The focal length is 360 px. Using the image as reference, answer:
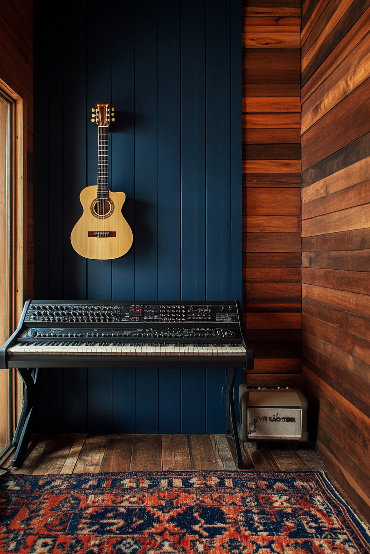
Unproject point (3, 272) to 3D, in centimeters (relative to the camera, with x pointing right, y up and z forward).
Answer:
(-114, 3, 225)

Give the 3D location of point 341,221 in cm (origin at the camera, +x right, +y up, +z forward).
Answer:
(84, 30, 191)

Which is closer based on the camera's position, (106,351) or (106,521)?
(106,521)

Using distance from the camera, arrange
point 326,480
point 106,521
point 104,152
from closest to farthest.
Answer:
point 106,521 → point 326,480 → point 104,152

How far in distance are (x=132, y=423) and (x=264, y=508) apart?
1.07 meters

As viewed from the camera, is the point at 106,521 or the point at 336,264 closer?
the point at 106,521

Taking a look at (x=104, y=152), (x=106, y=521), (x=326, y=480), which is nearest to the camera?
(x=106, y=521)

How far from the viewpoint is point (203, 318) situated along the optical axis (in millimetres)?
2191

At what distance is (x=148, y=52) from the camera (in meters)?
2.46

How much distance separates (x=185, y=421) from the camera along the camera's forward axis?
8.17ft

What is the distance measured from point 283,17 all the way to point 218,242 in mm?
1634

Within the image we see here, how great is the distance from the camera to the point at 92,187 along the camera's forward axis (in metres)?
2.36

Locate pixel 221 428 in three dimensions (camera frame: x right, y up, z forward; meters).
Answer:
(0.25, -1.05, 2.49)

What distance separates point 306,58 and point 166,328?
2.02 m

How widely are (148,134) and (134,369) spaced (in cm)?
164

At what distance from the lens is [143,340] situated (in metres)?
2.11

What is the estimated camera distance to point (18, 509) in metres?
1.71

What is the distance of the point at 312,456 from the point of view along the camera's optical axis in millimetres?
2189

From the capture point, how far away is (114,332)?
2140 millimetres

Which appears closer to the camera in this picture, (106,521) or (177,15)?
(106,521)

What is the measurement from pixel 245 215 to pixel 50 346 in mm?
1526

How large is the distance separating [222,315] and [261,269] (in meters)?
0.53

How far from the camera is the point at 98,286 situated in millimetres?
2484
